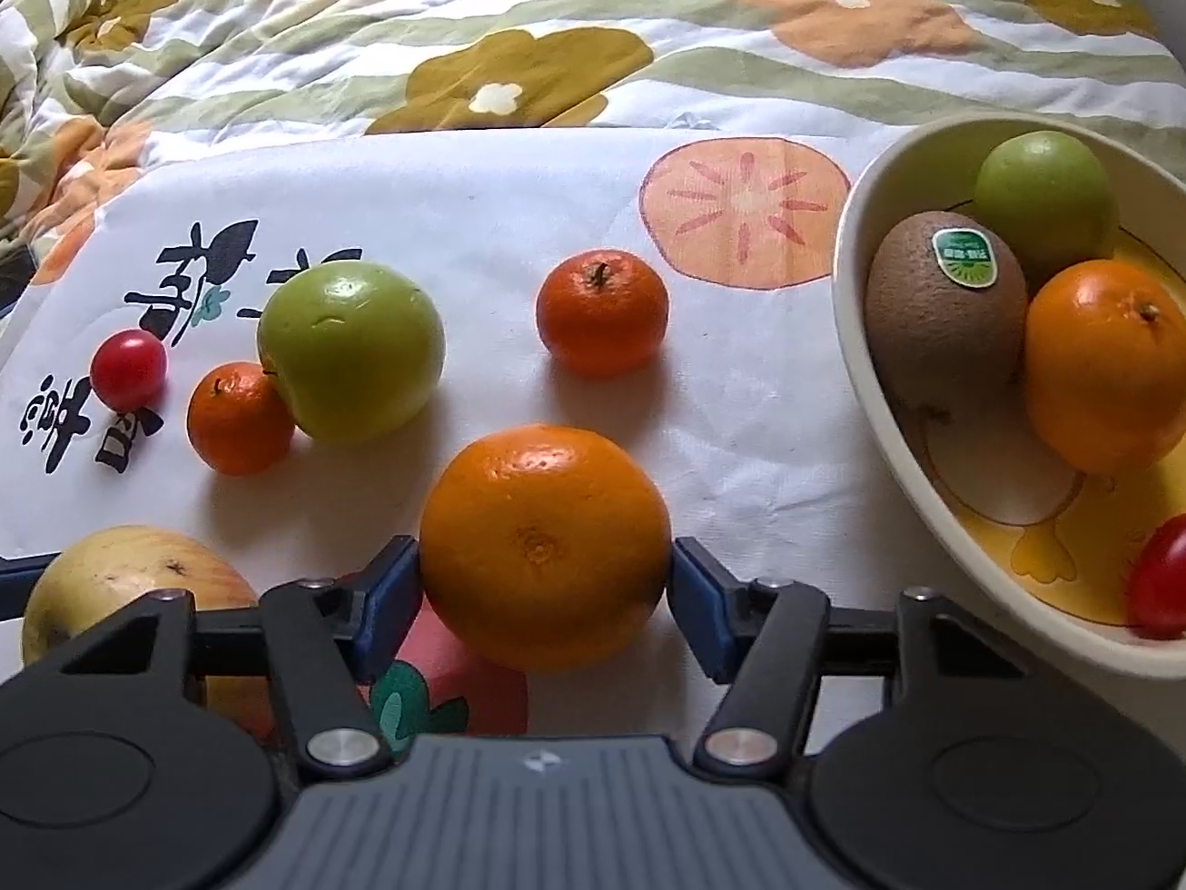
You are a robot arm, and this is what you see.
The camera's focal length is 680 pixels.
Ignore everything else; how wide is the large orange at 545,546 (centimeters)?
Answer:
4.9
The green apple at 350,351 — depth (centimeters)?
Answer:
17.8
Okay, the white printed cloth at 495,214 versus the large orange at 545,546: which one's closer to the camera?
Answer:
large orange
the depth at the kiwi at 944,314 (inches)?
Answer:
5.9
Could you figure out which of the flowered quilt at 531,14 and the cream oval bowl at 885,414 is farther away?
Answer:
flowered quilt
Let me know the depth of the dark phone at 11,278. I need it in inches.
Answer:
25.5
